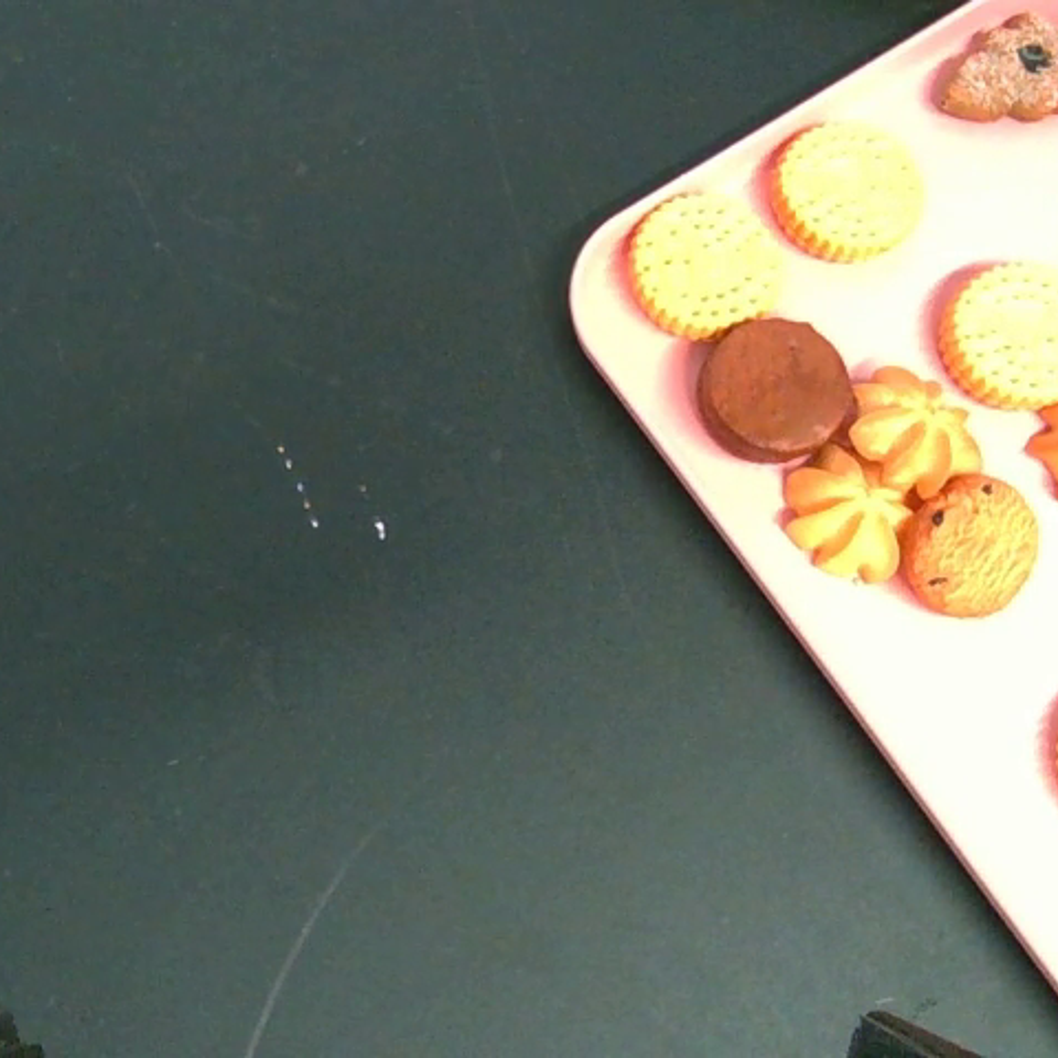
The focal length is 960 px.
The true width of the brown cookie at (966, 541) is 1.6in.
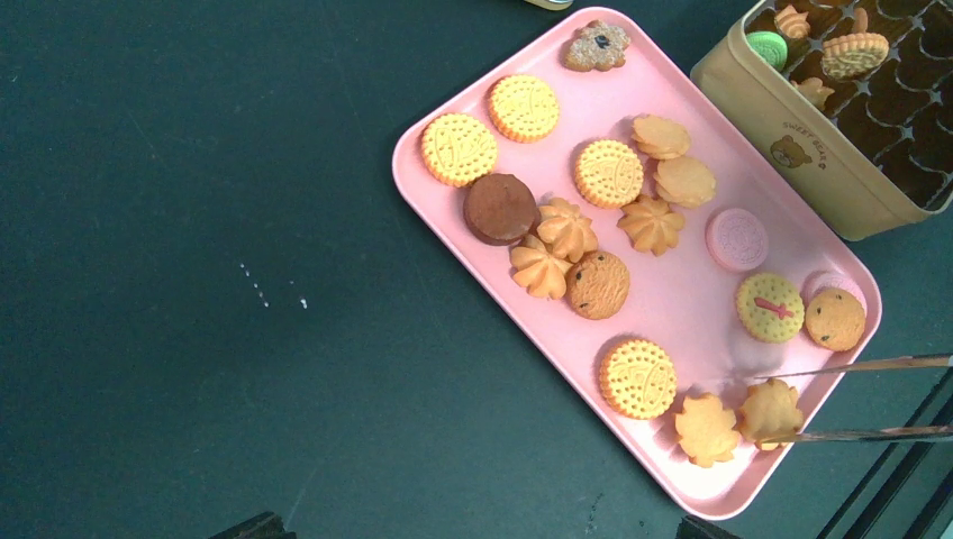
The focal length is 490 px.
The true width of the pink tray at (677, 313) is 10.5in.
